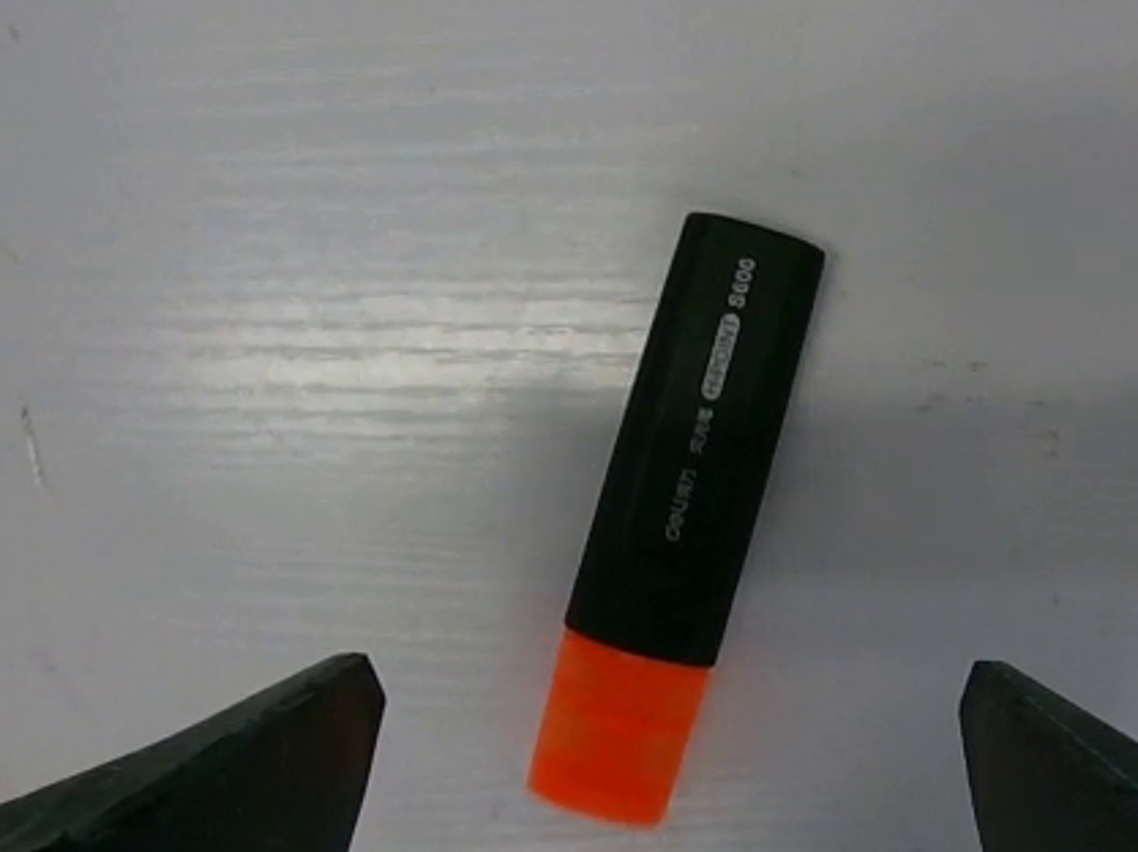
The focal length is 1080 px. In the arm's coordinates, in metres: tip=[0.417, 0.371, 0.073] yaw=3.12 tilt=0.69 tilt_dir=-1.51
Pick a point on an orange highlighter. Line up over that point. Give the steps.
Orange highlighter: pixel (678, 498)
Going straight down, the gripper lands at: (688, 624)
Offset right in the picture ~ -0.001 m
Offset up in the picture ~ 0.022 m
Picture right, in the arm's axes = (cos(yaw), sin(yaw)) = (cos(3.12), sin(3.12)) = (-1.000, 0.022)
Picture up, in the arm's axes = (-sin(yaw), cos(yaw)) = (-0.022, -1.000)
Move = offset right * picture right + offset up * picture up = -0.001 * (-1.000, 0.022) + 0.022 * (-0.022, -1.000) = (0.001, -0.022) m
New position = tip + move = (0.417, 0.371) + (0.001, -0.022) = (0.418, 0.349) m
Length of the move = sqrt(0.001**2 + (-0.022)**2) = 0.022 m
Lined up to begin with (within 0.02 m)? 0.022 >= 0.02, so no
